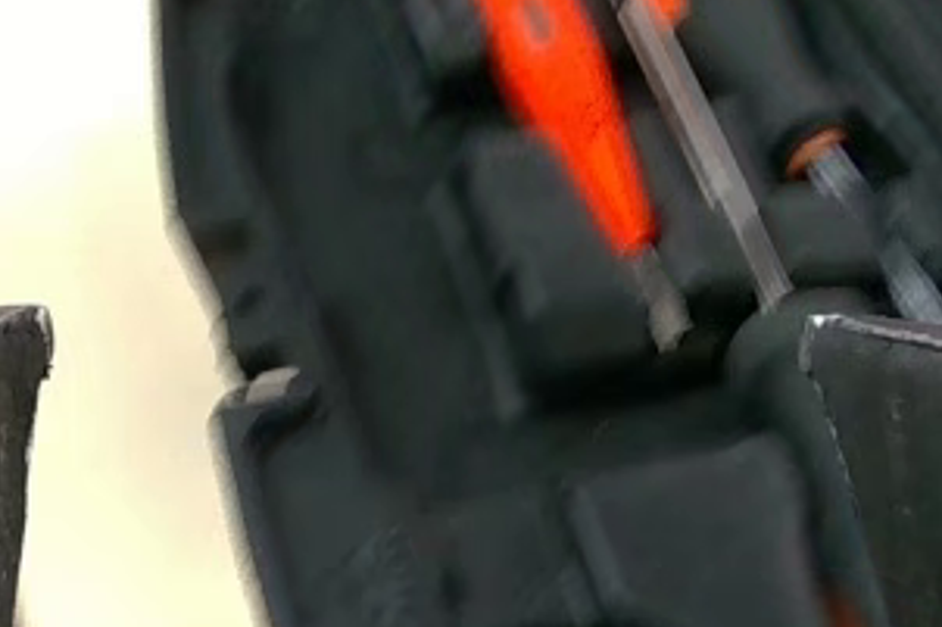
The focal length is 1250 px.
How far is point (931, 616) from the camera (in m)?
0.09
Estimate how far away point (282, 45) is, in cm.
27.0
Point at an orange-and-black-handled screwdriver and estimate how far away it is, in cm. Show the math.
Position in the image: (553, 67)
Endpoints: (535, 128), (615, 93)
Size in pixels = √((615 - 535)² + (128 - 93)²) = 87 px
Real size ≈ 1.8 cm
Depth = focal length × real size / size in pixels = 1250 × 1.8 / 87 = 25.9 cm
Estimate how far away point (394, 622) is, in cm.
17.5
